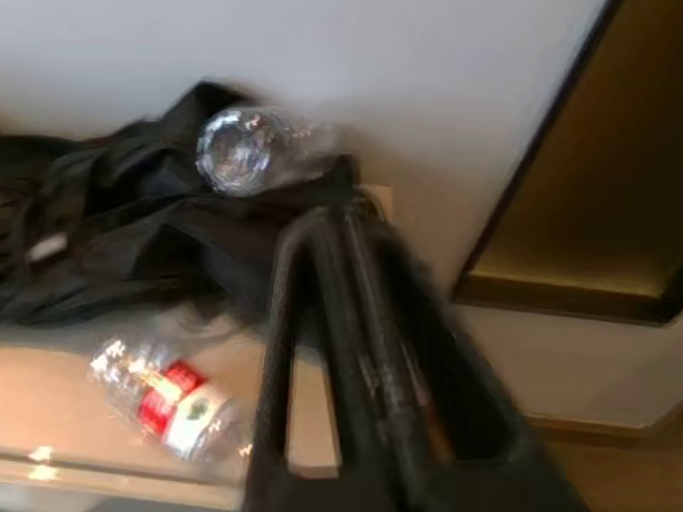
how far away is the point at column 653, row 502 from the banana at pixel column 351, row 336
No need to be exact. Not in frame.
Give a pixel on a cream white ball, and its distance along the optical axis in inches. Can't see any cream white ball.
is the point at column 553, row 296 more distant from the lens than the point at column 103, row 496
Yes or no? Yes.
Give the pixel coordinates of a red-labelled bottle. column 172, row 406
